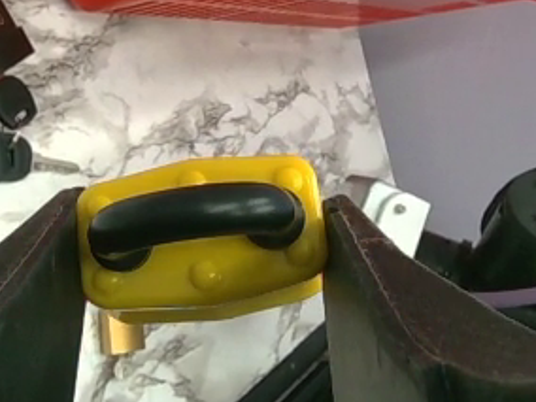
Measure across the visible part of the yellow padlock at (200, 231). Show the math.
Actual span ~ 2.9 cm
Edges: (195, 161), (208, 319)
Span in the image = sqrt((208 - 195)**2 + (319 - 161)**2) = 159 px
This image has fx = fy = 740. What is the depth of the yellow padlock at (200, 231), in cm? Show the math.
Distance = focal length * actual span / span in the image = 740 * 2.9 / 159 = 13.5 cm
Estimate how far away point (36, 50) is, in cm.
43.9
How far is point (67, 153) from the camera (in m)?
0.444
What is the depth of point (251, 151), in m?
0.613
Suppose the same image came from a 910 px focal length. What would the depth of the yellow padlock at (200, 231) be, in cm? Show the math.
Distance = focal length * actual span / span in the image = 910 * 2.9 / 159 = 16.6 cm
